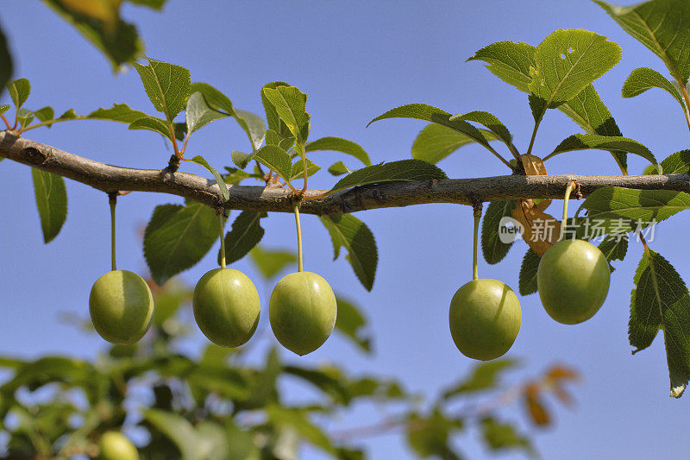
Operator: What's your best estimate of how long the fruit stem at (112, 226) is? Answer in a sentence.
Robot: The maximum extent of the fruit stem at (112, 226) is roughly 2.8 cm.
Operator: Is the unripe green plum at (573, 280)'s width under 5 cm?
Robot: yes
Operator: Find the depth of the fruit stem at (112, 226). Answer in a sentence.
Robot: The range from the camera to the fruit stem at (112, 226) is 34.1 cm.
